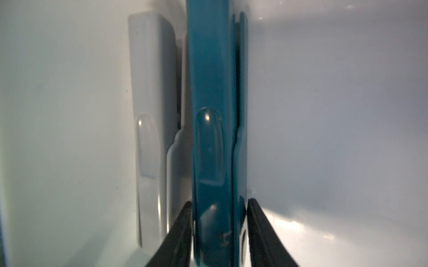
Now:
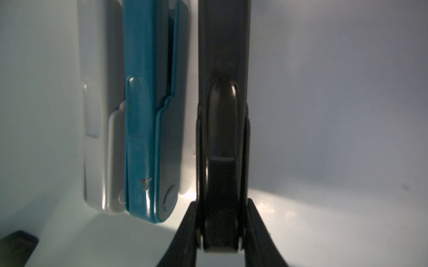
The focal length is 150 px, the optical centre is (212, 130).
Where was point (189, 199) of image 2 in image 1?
hidden
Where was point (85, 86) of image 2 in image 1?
[139, 122]
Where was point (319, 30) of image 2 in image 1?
out of view
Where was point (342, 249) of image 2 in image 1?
out of view
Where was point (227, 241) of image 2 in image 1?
moved
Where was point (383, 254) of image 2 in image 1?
out of view
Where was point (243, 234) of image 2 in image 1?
on the gripper
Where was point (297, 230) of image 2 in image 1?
out of view
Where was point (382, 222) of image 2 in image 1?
out of view
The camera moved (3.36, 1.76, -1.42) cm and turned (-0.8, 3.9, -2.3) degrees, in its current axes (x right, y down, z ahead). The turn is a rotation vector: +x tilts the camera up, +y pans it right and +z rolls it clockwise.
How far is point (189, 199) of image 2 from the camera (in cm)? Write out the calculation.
Same point in image 1: hidden, so can't triangulate
Depth: about 12.5 cm
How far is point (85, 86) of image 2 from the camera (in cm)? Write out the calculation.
Same point in image 1: (139, 122)
Lens distortion: small
Corrected for the turn = (139, 122) rotated by (0.8, -3.9, 2.3) degrees = (126, 116)
Disparity in x = 126 - 85 = 41 px
Pixels from centre = 126 - 212 = -86 px
Depth = (focal length * move right - pixels from centre * move ahead) / disparity = (150 * 3.36 - (-86) * (-1.42)) / 41 = (504 - 122.12) / 41 = 381.88 / 41 = 9.3 cm
